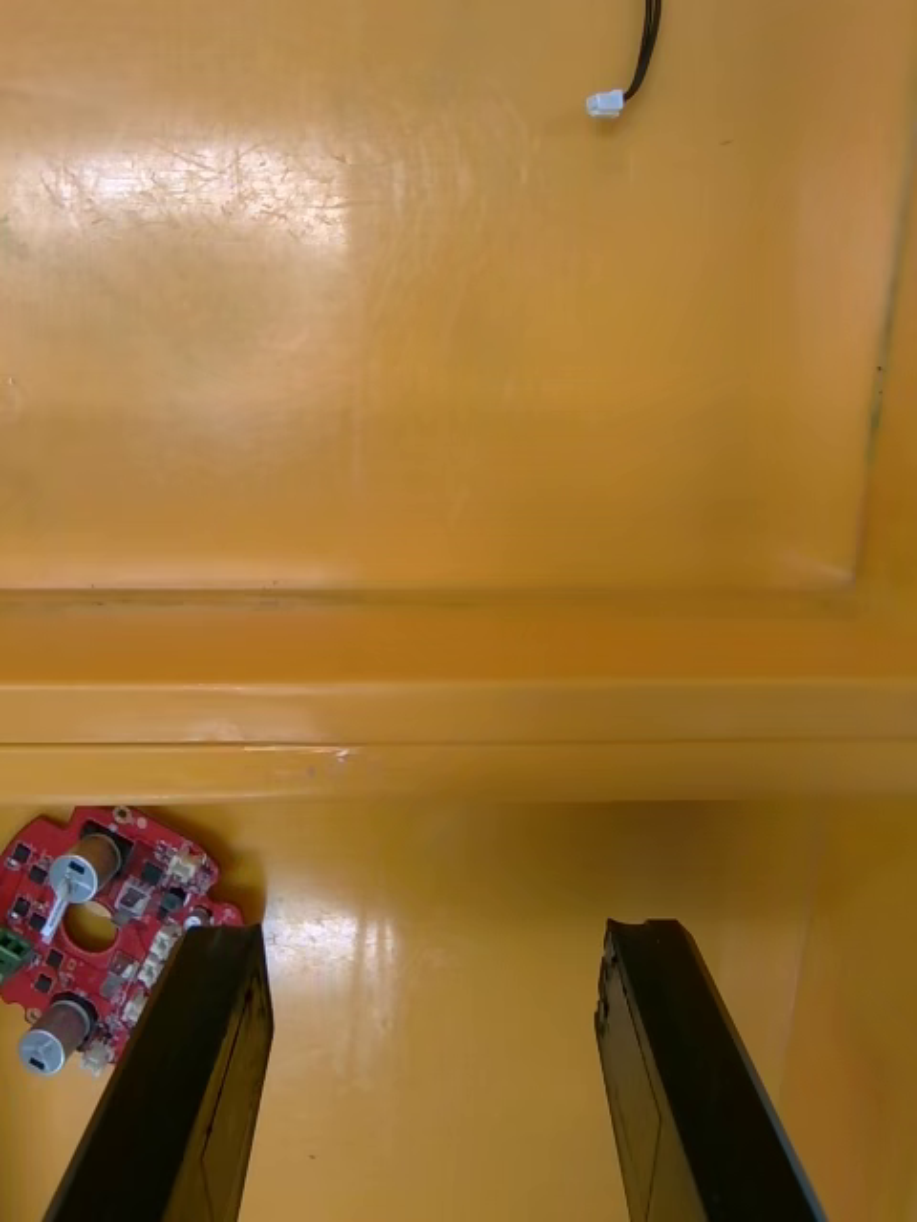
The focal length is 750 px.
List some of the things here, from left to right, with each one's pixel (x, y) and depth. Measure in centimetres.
red circuit board: [165, 883]; 23.6 cm
black cable white connector: [610, 104]; 18.7 cm

